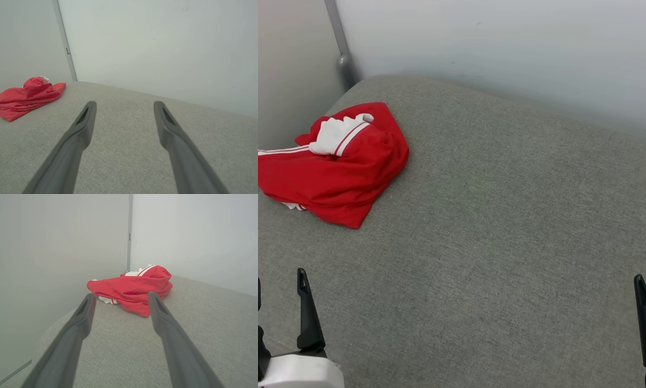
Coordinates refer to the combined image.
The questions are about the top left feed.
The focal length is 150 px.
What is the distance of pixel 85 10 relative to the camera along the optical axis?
2.265ft

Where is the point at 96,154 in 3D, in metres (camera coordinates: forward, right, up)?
(0.254, -0.059, -0.102)

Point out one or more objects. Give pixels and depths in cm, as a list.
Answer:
- garment (26, 98): 38.9 cm

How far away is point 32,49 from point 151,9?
0.601 meters

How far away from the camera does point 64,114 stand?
375 millimetres

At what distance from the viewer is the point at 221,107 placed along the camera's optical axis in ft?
1.716

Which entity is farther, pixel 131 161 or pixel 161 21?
pixel 161 21

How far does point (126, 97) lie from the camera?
1.522 feet

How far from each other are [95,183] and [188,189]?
7.44 inches

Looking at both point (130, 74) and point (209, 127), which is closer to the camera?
point (209, 127)

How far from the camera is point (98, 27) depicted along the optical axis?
0.693m

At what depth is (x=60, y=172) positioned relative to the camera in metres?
0.059

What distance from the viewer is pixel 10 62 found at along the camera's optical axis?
0.634 metres

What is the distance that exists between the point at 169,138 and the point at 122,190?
0.162m

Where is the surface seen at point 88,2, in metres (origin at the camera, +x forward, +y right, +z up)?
(0.666, -0.194, 0.447)

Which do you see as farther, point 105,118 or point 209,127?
point 105,118

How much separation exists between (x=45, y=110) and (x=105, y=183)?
30.4 cm

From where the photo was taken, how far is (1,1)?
0.562 metres
